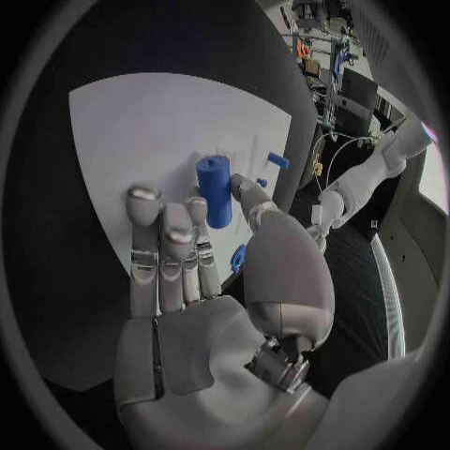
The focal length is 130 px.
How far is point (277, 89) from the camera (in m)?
0.172
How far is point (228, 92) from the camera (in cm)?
11.8
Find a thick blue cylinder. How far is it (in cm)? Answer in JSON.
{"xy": [213, 172], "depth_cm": 11.2}
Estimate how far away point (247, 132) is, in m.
0.168
